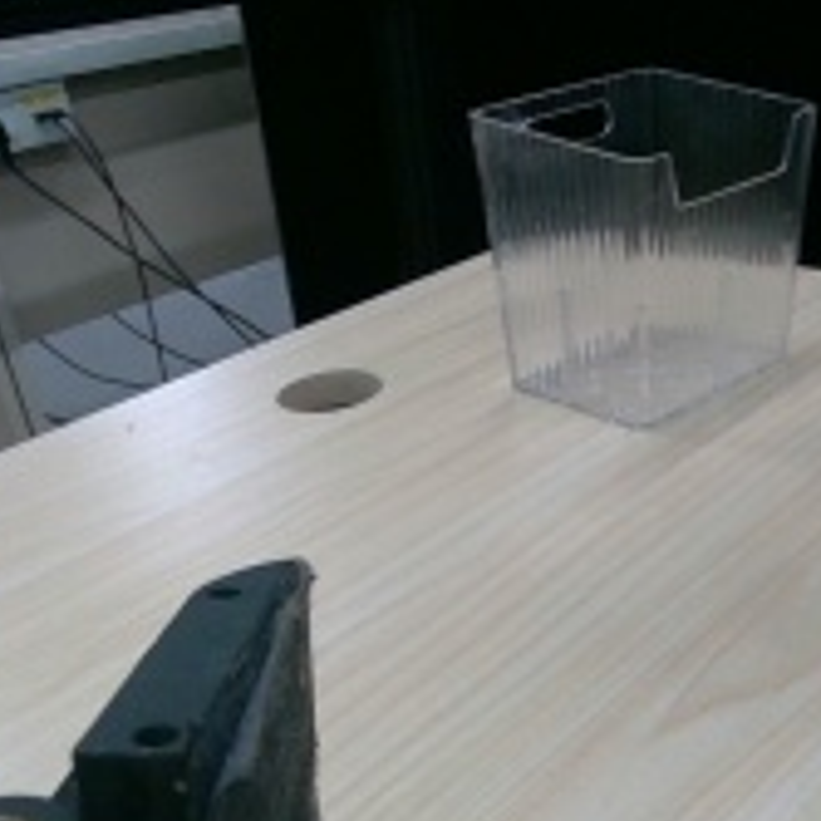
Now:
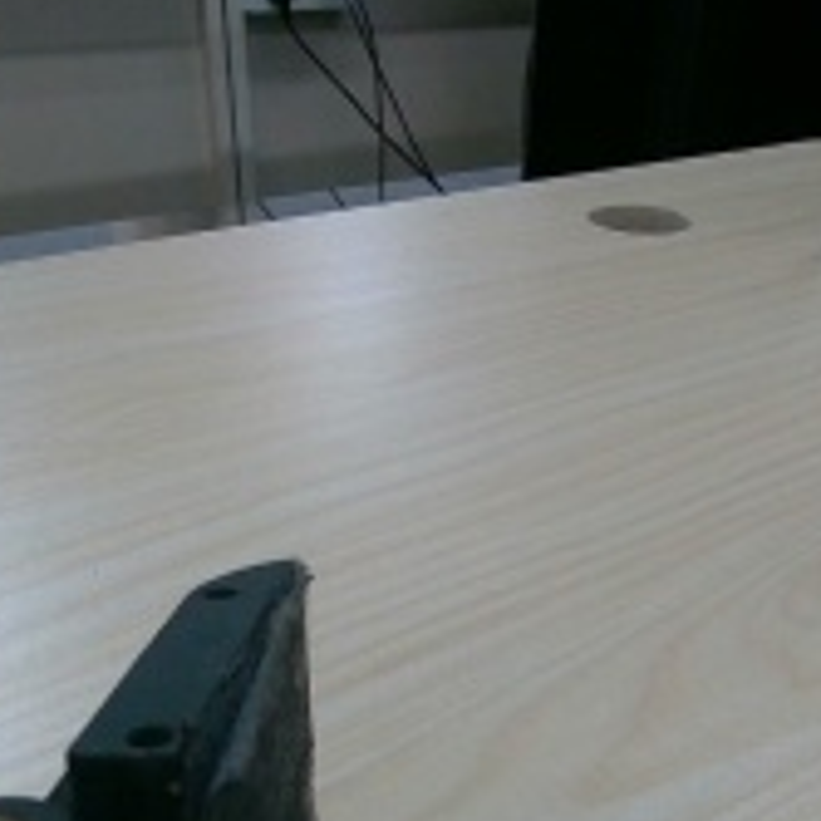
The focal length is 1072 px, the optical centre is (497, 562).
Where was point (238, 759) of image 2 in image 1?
on the gripper
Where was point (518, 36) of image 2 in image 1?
[252, 134]
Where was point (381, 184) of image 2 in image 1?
[147, 303]
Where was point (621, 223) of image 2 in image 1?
[313, 403]
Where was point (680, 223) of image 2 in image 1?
[373, 387]
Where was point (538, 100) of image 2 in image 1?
[283, 198]
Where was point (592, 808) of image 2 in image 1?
out of view
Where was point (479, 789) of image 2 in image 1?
out of view
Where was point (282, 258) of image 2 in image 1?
out of view
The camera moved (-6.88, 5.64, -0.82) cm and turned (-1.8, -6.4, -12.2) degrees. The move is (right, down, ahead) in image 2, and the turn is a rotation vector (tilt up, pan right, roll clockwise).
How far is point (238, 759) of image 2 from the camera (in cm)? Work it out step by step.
Match in image 1: it moves with the camera, so can't triangulate
Depth: about 7.5 cm
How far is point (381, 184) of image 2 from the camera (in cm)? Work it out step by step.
Match in image 1: (147, 303)
Lens distortion: small
Corrected for the turn = (147, 303) rotated by (1.8, 6.4, 12.2) degrees = (336, 220)
Disparity in x = 336 - 381 = -45 px
Pixels from centre = 336 - 497 = -161 px
Depth = (focal length * move right - pixels from centre * move ahead) / disparity = (1072 * (-6.88) - (-161) * (-0.82)) / (-45) = (-7375.36 - 132.02) / (-45) = -7507.38 / (-45) = 166.8 cm
